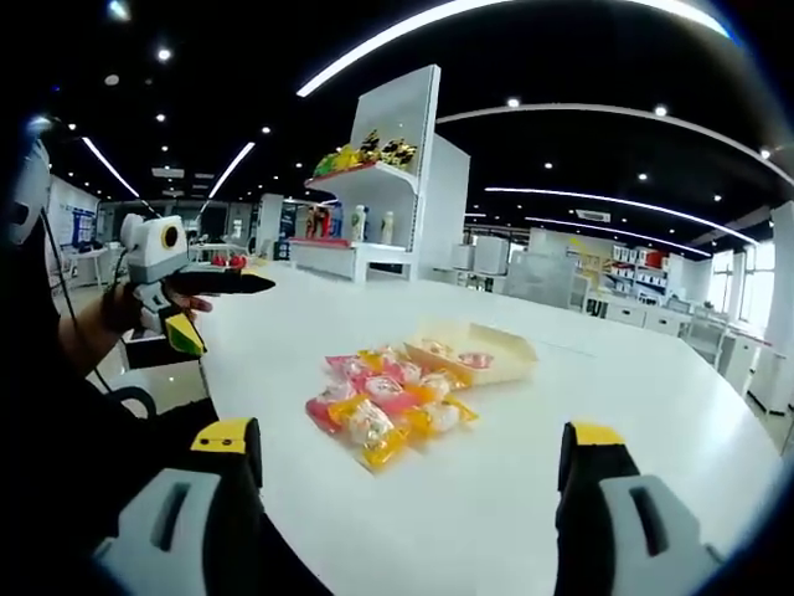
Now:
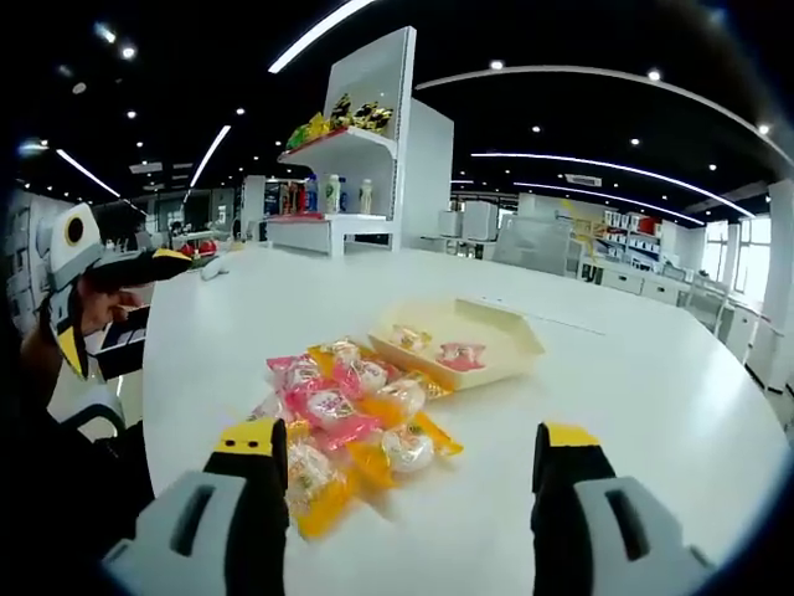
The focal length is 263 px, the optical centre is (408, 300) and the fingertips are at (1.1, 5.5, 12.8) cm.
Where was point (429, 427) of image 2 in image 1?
[454, 402]
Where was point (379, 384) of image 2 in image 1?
[416, 376]
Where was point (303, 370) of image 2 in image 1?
[357, 364]
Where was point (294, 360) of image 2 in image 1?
[348, 358]
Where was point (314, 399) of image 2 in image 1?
[371, 382]
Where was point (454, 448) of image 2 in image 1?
[473, 416]
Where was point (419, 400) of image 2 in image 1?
[446, 388]
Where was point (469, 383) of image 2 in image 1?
[483, 379]
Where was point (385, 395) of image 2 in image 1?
[422, 383]
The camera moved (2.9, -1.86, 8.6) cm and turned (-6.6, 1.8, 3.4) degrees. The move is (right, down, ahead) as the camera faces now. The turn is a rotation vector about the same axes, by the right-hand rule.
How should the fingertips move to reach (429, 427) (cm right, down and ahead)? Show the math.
Same point in image 1: (454, 402)
Lens distortion: small
Without the rotation = (454, 402) rotated by (6.6, -1.8, -3.4) degrees = (449, 366)
Shift in y = 366 - 427 = -61 px
Pixels from centre = 366 - 300 = 66 px
Depth = (focal length * move down - pixels from centre * move ahead) / shift = (263 * (-1.86) - 66 * 8.6) / (-61) = (-489.18 - 567.6) / (-61) = -1056.78 / (-61) = 17.3 cm
Right of the camera: about 1.5 cm
Down from the camera: about 9.1 cm
Offset = (right, down, depth) - fingertips = (1.5, 9.1, 17.3) - (1.1, 5.5, 12.8) = (0.4, 3.6, 4.5) cm
If I closed now, would that point be between the fingertips? no
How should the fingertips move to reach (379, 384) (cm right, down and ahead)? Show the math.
Same point in image 1: (416, 376)
Lens distortion: small
Without the rotation = (416, 376) rotated by (6.6, -1.8, -3.4) degrees = (411, 344)
Shift in y = 344 - 384 = -40 px
Pixels from centre = 344 - 300 = 44 px
Depth = (focal length * move down - pixels from centre * move ahead) / shift = (263 * (-1.86) - 44 * 8.6) / (-40) = (-489.18 - 378.4) / (-40) = -867.58 / (-40) = 21.7 cm
Right of the camera: about -2.5 cm
Down from the camera: about 7.2 cm
Offset = (right, down, depth) - fingertips = (-2.5, 7.2, 21.7) - (1.1, 5.5, 12.8) = (-3.6, 1.7, 8.9) cm
If I closed now, would that point be between the fingertips? no
